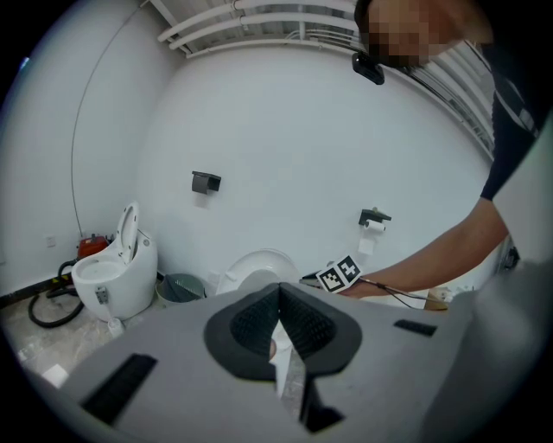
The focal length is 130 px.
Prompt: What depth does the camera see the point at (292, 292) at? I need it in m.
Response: 0.092 m from the camera.

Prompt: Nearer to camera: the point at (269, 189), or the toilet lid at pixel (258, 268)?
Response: Pretty sure it's the toilet lid at pixel (258, 268).

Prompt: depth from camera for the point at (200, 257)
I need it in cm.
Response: 90.1 cm.

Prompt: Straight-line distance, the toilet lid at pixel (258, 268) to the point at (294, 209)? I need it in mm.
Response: 421 mm or so.

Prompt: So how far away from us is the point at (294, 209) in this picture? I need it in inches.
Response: Roughly 31.0 in from the viewpoint.

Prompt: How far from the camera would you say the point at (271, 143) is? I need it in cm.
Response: That's 76.1 cm.

